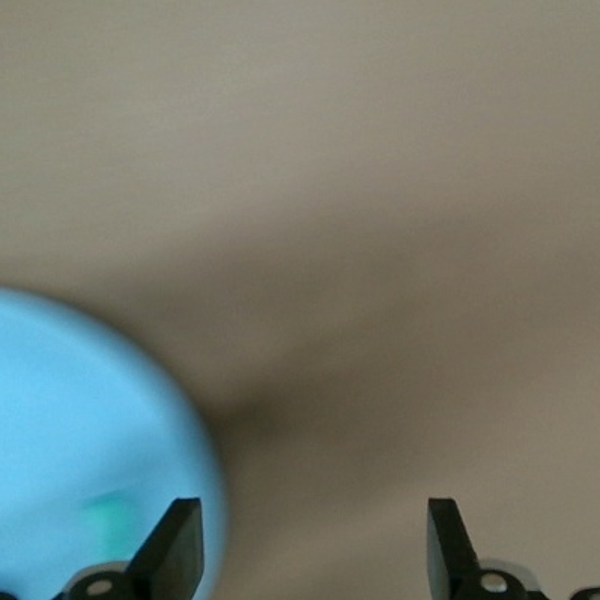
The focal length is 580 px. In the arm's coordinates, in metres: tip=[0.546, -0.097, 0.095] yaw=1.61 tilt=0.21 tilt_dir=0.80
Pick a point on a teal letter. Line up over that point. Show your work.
Teal letter: at (101, 512)
Spot straight below the gripper: (295, 389)
Error right in the image: about -0.087 m
Error up in the image: about -0.046 m
Image right, in the arm's axes = (cos(yaw), sin(yaw)) = (cos(1.61), sin(1.61)) = (-0.039, 0.999)
Image up, in the arm's axes = (-sin(yaw), cos(yaw)) = (-0.999, -0.039)
Move = error right * image right + error up * image up = -0.087 * (-0.039, 0.999) + (-0.046) * (-0.999, -0.039) = (0.049, -0.085) m
New position = tip + move = (0.546, -0.097) + (0.049, -0.085) = (0.595, -0.182) m
Length of the move = sqrt(0.049^2 + (-0.085)^2) = 0.098 m
Already lined up (within 0.02 m)? 0.098 >= 0.02, so no
